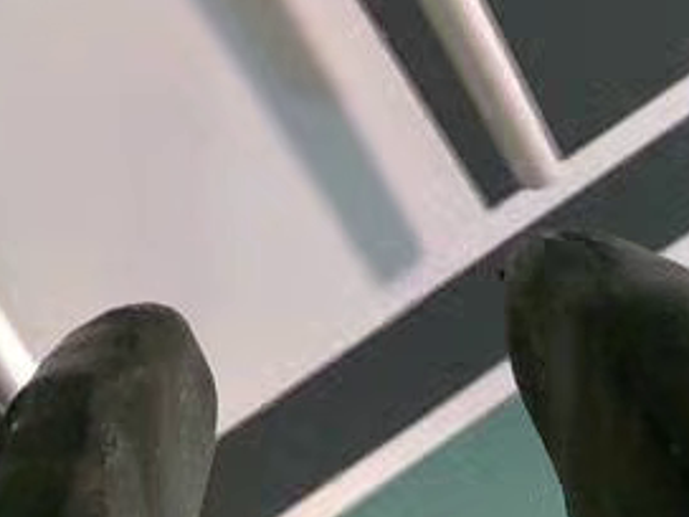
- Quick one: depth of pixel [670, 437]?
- Around 69 mm.
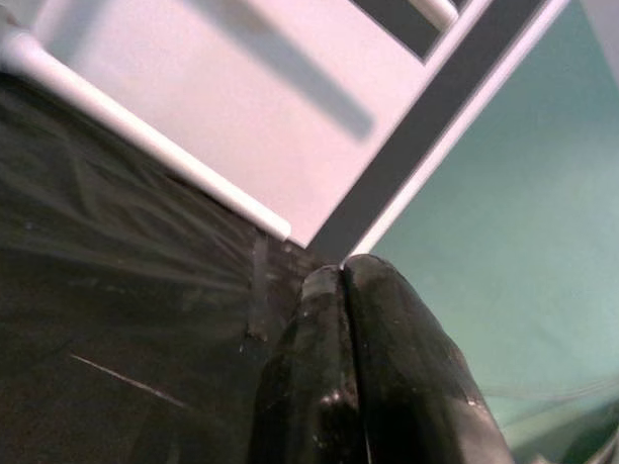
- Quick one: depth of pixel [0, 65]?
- Around 432 mm.
